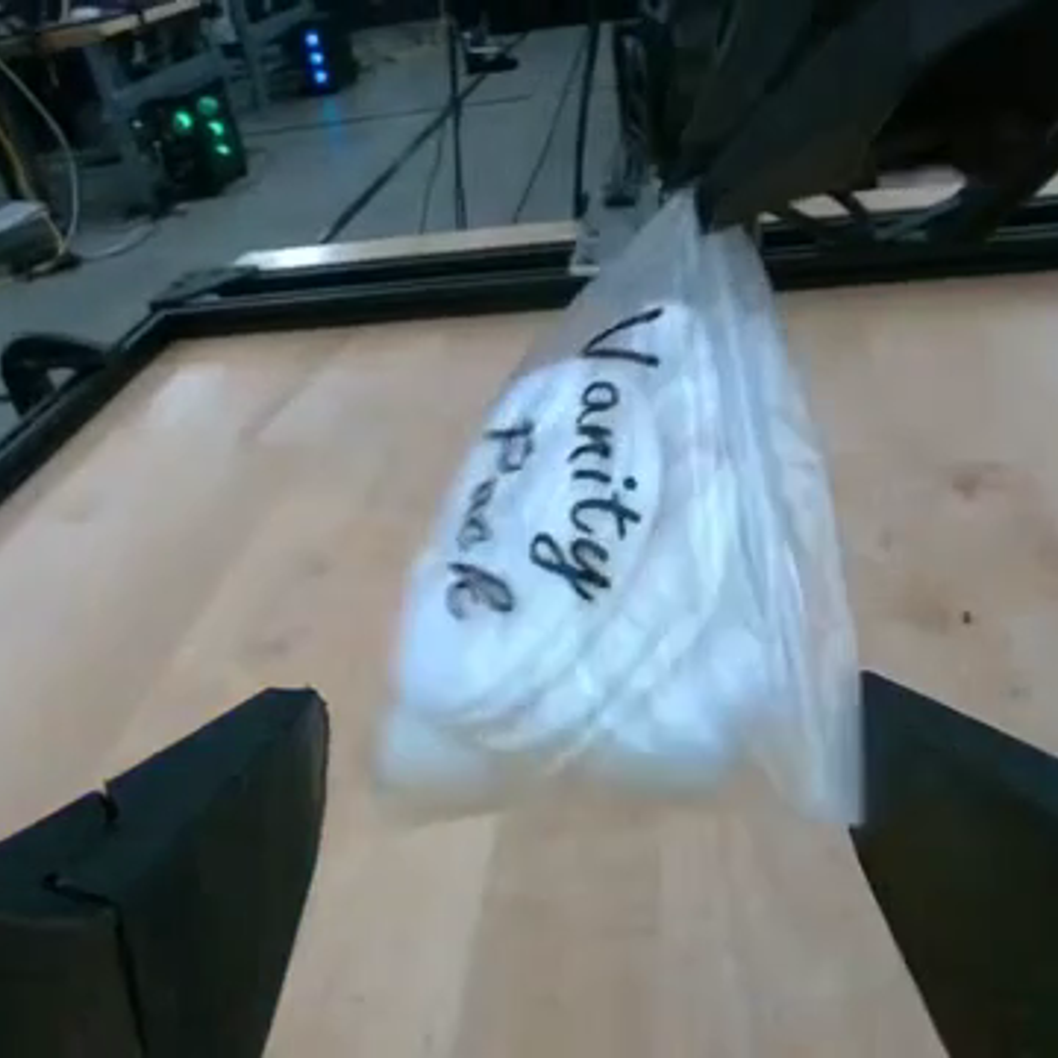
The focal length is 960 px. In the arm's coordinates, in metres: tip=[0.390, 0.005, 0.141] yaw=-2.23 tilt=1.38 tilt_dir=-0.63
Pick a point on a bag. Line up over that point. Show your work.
Bag: at (627, 559)
Where the gripper would land: (577, 704)
Offset right in the image ≈ 0.008 m
Offset up in the image ≈ 0.011 m
Image right, in the arm's axes = (cos(yaw), sin(yaw)) = (cos(-2.23), sin(-2.23)) = (-0.612, -0.790)
Image up, in the arm's axes = (-sin(yaw), cos(yaw)) = (0.790, -0.612)
Move = offset right × image right + offset up × image up = 0.008 × (-0.612, -0.790) + 0.011 × (0.790, -0.612) = (0.004, -0.013) m
Target = tip + move = (0.390, 0.005) + (0.004, -0.013) = (0.394, -0.008) m
Distance to move = √(0.004² + (-0.013)²) = 0.014 m
Lined up before the move (within 0.02 m)? 0.014 < 0.02, so yes
